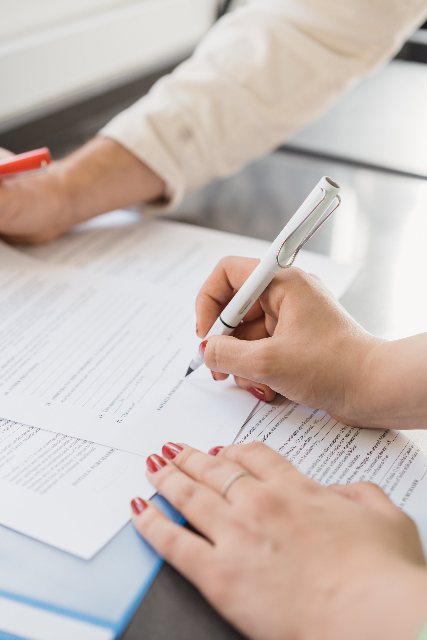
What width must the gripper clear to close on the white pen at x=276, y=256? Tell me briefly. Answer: It's about 1.4 cm across.
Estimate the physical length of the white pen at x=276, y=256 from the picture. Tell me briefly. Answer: Around 12.3 cm, longest side.
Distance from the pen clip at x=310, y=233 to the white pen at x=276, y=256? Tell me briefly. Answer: That's roughly 2.1 cm.
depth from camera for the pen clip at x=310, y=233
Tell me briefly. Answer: Close to 42.6 cm.
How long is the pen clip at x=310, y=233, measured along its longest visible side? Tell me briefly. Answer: Estimated 4.7 cm.
